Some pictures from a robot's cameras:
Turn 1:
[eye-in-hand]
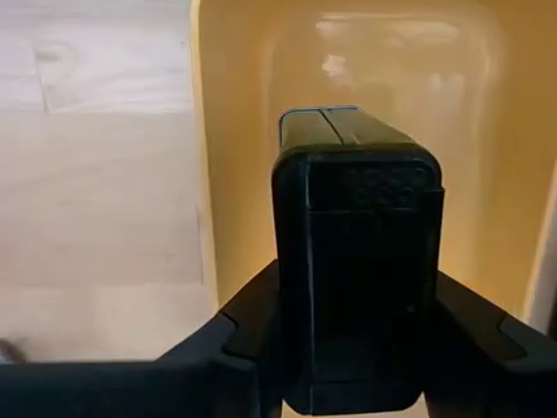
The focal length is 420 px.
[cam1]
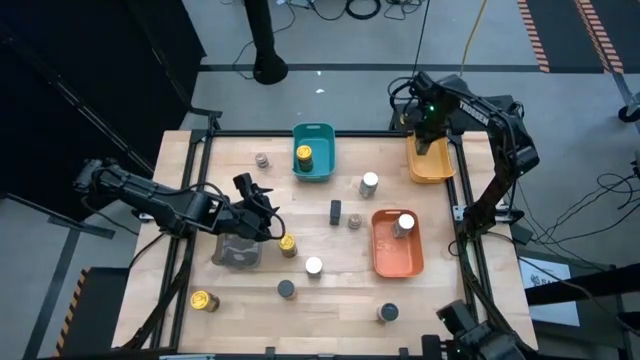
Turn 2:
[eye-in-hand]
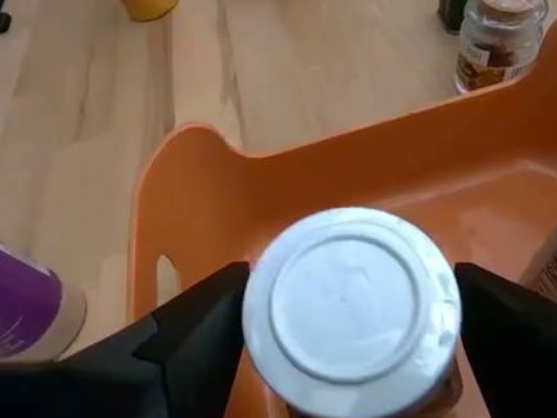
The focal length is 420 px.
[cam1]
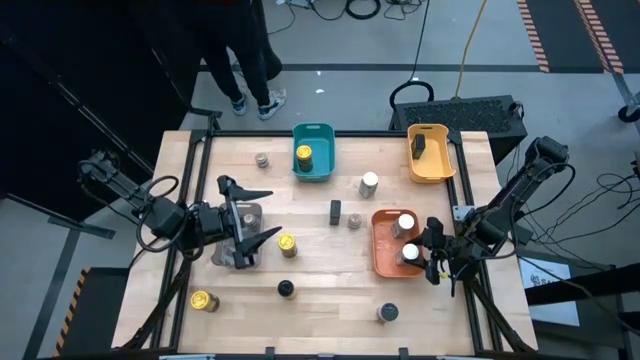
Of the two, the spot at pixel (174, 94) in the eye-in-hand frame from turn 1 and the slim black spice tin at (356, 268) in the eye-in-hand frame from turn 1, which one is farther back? the spot at pixel (174, 94) in the eye-in-hand frame from turn 1
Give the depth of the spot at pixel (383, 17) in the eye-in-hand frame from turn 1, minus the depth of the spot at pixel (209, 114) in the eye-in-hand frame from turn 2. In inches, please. -4.1 in
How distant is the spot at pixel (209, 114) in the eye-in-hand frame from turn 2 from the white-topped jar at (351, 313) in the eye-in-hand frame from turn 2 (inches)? 9.1 in
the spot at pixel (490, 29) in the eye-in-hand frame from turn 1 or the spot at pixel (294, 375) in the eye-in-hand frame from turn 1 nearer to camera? the spot at pixel (294, 375) in the eye-in-hand frame from turn 1
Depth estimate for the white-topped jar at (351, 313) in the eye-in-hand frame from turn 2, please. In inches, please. 3.1 in
